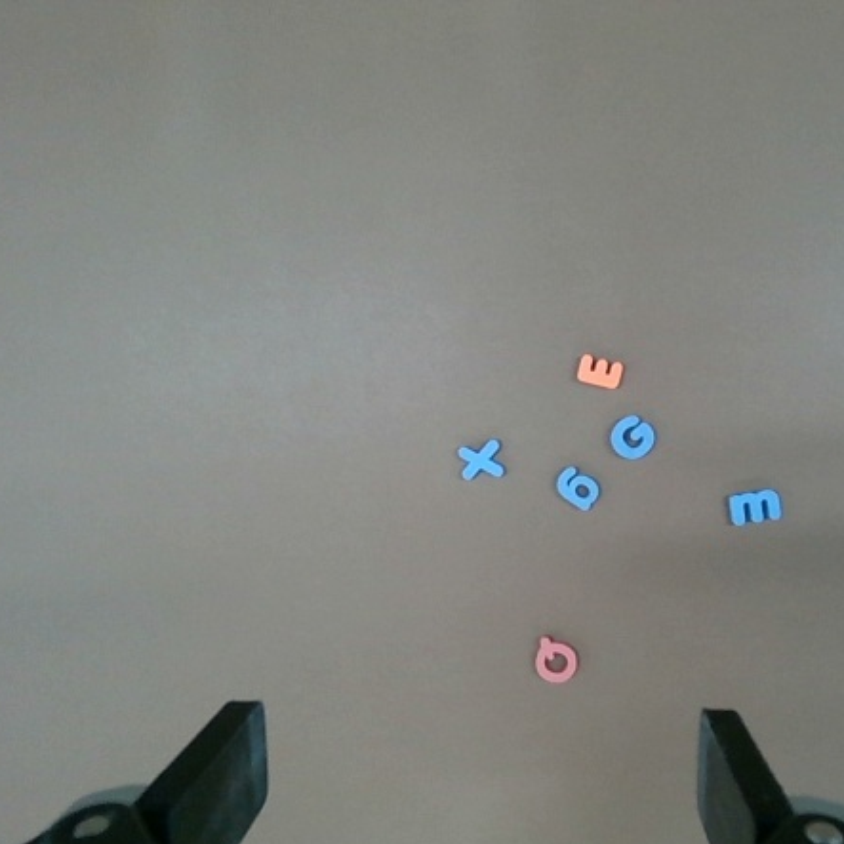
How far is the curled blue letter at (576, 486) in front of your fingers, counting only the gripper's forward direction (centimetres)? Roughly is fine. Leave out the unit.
41
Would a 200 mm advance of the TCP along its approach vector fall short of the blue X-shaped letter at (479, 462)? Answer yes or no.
yes
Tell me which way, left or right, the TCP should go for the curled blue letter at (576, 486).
right
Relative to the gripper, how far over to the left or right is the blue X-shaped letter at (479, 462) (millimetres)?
left 30
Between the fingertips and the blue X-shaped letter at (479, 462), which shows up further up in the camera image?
the blue X-shaped letter at (479, 462)
